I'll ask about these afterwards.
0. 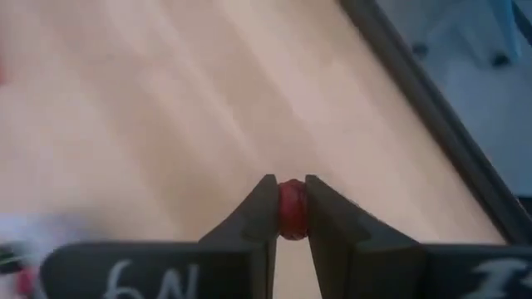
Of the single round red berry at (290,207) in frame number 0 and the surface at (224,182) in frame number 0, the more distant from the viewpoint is the surface at (224,182) in frame number 0.
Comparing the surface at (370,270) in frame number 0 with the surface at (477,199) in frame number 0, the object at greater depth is the surface at (477,199) in frame number 0.
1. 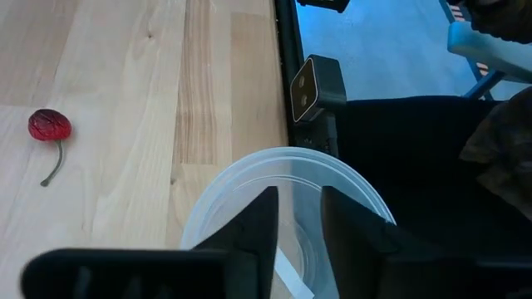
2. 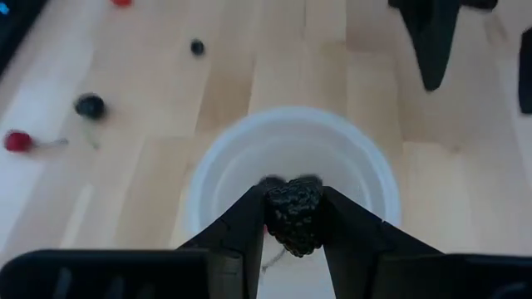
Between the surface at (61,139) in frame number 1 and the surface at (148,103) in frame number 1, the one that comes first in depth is the surface at (61,139) in frame number 1.
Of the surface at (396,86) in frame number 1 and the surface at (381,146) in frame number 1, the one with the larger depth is the surface at (396,86) in frame number 1.
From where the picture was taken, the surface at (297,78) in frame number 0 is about 25.5 centimeters away.
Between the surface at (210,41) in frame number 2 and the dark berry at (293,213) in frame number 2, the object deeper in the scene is the surface at (210,41) in frame number 2.
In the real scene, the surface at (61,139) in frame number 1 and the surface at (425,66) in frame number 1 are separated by 196.1 centimeters, point to point.
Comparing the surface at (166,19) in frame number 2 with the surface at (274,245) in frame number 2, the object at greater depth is the surface at (166,19) in frame number 2.
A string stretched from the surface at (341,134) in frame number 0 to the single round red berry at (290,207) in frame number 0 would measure 17.7 centimeters.
